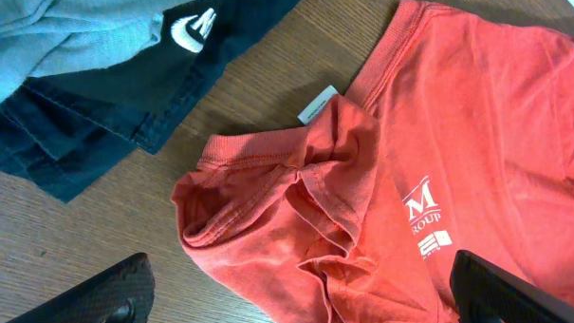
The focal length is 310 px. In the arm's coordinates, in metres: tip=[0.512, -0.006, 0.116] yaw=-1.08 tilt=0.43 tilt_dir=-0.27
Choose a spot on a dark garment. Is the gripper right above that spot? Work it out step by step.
Dark garment: at (70, 133)
Where the gripper would land: (254, 191)
Offset right in the image ≈ -0.092 m
Offset up in the image ≈ 0.037 m
Image right, in the arm's axes = (cos(yaw), sin(yaw)) = (cos(-1.08), sin(-1.08)) = (0.471, -0.882)
Image up, in the arm's axes = (-sin(yaw), cos(yaw)) = (0.882, 0.471)
Move = offset right · image right + offset up · image up = -0.092 · (0.471, -0.882) + 0.037 · (0.882, 0.471) = (-0.011, 0.099) m
New position = tip + move = (0.512, -0.006) + (-0.011, 0.099) = (0.501, 0.093) m
Distance to move = √((-0.011)² + 0.099²) = 0.100 m
Lined up (within 0.02 m)? 0.100 ≥ 0.02, so no
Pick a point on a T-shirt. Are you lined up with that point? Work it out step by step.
T-shirt: at (443, 162)
Where the gripper would land: (254, 191)
Offset right in the image ≈ 0.159 m
Offset up in the image ≈ 0.008 m
Image right, in the arm's axes = (cos(yaw), sin(yaw)) = (cos(-1.08), sin(-1.08)) = (0.471, -0.882)
Image up, in the arm's axes = (-sin(yaw), cos(yaw)) = (0.882, 0.471)
Move = offset right · image right + offset up · image up = 0.159 · (0.471, -0.882) + 0.008 · (0.882, 0.471) = (0.082, -0.136) m
New position = tip + move = (0.512, -0.006) + (0.082, -0.136) = (0.594, -0.142) m
Distance to move = √(0.082² + (-0.136)²) = 0.159 m
Lined up (within 0.02 m)? 0.159 ≥ 0.02, so no
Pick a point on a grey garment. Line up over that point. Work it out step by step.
Grey garment: at (74, 29)
Where the gripper would land: (254, 191)
Offset right in the image ≈ -0.073 m
Offset up in the image ≈ 0.078 m
Image right, in the arm's axes = (cos(yaw), sin(yaw)) = (cos(-1.08), sin(-1.08)) = (0.471, -0.882)
Image up, in the arm's axes = (-sin(yaw), cos(yaw)) = (0.882, 0.471)
Move = offset right · image right + offset up · image up = -0.073 · (0.471, -0.882) + 0.078 · (0.882, 0.471) = (0.034, 0.101) m
New position = tip + move = (0.512, -0.006) + (0.034, 0.101) = (0.546, 0.095) m
Distance to move = √(0.034² + 0.101²) = 0.107 m
Lined up before moving (within 0.02 m)? 0.107 ≥ 0.02, so no
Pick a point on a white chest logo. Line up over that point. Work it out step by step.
White chest logo: at (186, 41)
Where the gripper would land: (254, 191)
Offset right in the image ≈ -0.035 m
Offset up in the image ≈ 0.081 m
Image right, in the arm's axes = (cos(yaw), sin(yaw)) = (cos(-1.08), sin(-1.08)) = (0.471, -0.882)
Image up, in the arm's axes = (-sin(yaw), cos(yaw)) = (0.882, 0.471)
Move = offset right · image right + offset up · image up = -0.035 · (0.471, -0.882) + 0.081 · (0.882, 0.471) = (0.055, 0.069) m
New position = tip + move = (0.512, -0.006) + (0.055, 0.069) = (0.567, 0.063) m
Distance to move = √(0.055² + 0.069²) = 0.088 m
Lined up before moving (within 0.02 m)? 0.088 ≥ 0.02, so no
